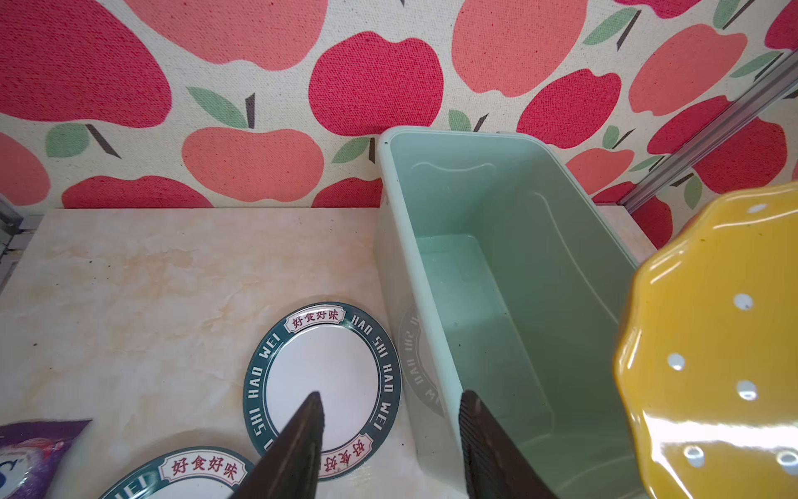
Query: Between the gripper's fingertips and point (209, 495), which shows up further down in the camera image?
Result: point (209, 495)
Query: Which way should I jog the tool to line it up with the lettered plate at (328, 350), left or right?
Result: left
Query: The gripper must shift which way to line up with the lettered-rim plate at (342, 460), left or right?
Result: left
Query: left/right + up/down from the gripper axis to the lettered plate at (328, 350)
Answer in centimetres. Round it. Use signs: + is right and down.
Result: -8, 19
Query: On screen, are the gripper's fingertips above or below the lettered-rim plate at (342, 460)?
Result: above
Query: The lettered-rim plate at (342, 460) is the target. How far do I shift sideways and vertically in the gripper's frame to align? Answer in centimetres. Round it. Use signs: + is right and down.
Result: -5, 24
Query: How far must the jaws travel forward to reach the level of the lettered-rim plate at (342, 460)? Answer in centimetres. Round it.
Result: 11
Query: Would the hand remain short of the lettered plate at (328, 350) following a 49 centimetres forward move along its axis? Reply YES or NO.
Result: NO
